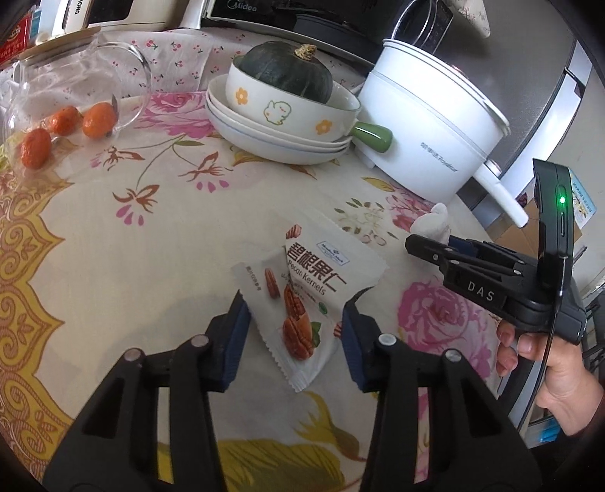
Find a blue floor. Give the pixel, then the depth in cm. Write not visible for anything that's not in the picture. not visible
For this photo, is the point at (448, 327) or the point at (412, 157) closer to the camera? The point at (448, 327)
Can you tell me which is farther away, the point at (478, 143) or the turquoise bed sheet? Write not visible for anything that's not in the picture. not visible
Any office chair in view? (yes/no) No
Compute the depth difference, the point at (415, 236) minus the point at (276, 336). 7cm
